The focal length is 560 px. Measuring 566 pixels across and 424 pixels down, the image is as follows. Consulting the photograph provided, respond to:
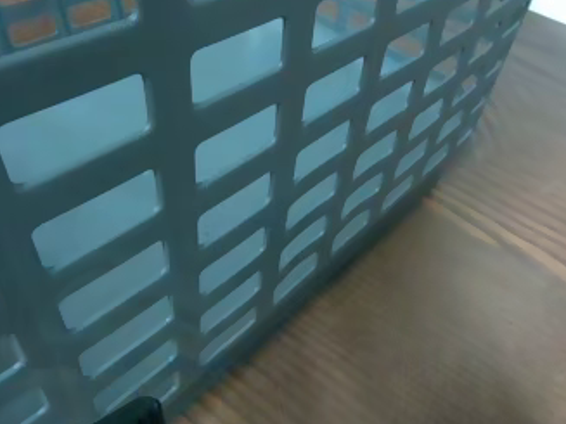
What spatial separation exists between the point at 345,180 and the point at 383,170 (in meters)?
0.032

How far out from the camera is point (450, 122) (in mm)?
275

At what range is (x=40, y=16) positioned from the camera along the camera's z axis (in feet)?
1.147

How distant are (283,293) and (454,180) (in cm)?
17.4

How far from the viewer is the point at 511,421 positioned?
0.234 metres

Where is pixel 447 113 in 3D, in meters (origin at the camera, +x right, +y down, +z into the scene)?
(0.075, -0.045, 0.248)

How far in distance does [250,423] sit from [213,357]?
0.149 ft

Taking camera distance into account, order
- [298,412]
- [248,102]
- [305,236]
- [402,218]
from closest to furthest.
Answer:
[248,102] → [305,236] → [298,412] → [402,218]

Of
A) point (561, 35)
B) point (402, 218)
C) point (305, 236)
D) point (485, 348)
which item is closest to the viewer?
point (305, 236)

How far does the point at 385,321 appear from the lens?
275mm

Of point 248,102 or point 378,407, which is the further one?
point 378,407

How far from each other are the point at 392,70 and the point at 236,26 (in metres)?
0.078

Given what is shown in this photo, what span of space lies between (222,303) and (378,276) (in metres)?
0.120

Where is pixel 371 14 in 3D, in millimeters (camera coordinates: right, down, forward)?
(26, -58, 164)

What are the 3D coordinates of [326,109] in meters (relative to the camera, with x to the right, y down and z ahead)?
(0.013, -0.029, 0.163)

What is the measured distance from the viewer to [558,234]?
12.55 inches

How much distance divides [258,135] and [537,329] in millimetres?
191

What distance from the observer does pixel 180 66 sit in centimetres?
11.3

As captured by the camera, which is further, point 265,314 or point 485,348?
point 485,348

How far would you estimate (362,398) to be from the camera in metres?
0.245

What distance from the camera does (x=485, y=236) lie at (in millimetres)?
317

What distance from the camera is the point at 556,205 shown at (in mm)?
337

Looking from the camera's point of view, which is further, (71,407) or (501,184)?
(501,184)
